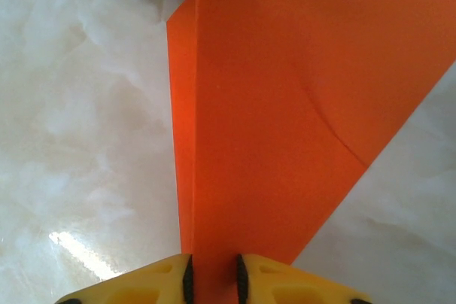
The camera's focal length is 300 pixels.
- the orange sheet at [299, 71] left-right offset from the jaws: 3.0 centimeters to the right
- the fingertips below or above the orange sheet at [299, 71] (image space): below
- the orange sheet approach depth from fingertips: 4.0 centimeters
